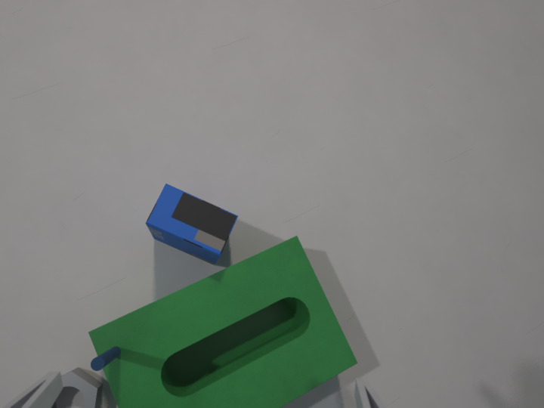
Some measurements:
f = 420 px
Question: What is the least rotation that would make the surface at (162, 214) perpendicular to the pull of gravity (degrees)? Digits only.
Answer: 0

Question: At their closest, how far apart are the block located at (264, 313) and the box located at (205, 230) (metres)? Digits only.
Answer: 0.008

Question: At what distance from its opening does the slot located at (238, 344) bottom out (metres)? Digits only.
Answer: 0.050

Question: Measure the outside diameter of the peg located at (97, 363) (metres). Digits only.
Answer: 0.007

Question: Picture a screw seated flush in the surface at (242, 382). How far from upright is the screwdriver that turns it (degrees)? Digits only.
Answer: 0

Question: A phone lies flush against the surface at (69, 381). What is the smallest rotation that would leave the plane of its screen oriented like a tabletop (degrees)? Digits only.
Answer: 0

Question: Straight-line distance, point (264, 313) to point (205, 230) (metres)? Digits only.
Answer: 0.106

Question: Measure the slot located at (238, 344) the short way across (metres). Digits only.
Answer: 0.029

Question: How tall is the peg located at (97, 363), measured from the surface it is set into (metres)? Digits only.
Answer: 0.056

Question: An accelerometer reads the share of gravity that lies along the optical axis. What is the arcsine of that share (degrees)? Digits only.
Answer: 73

